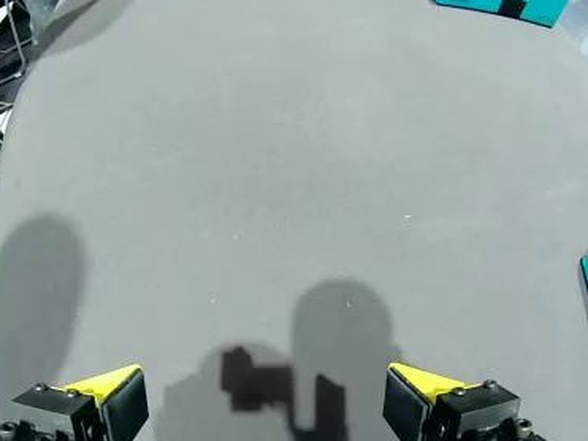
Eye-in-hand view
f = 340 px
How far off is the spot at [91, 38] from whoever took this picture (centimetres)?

~36.2 cm.

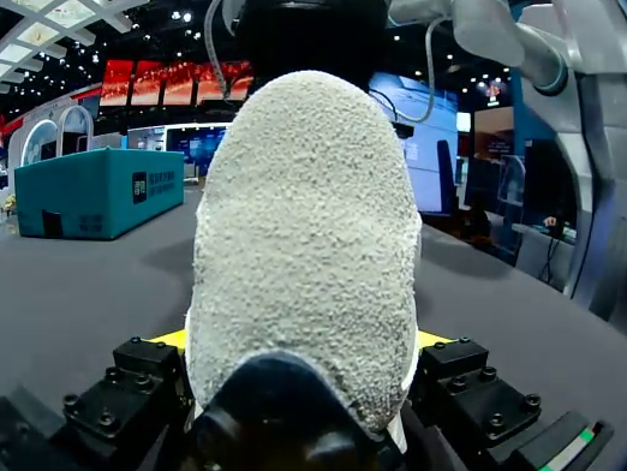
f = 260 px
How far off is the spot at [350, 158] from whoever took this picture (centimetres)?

~5.7 cm.

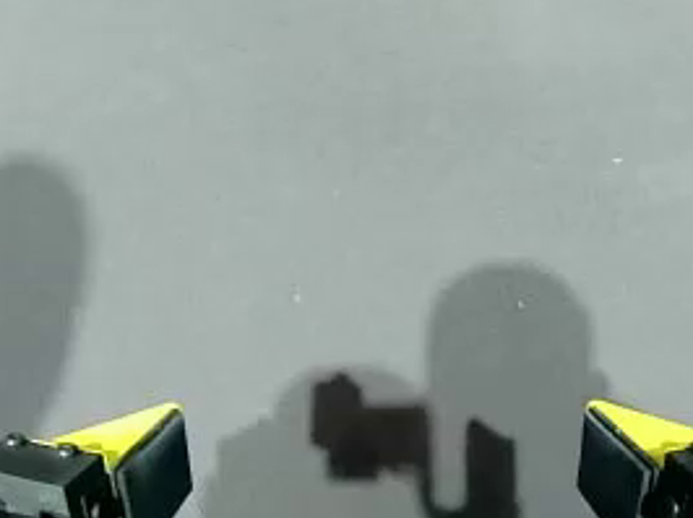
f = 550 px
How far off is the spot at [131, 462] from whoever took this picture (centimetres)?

~9.0 cm.

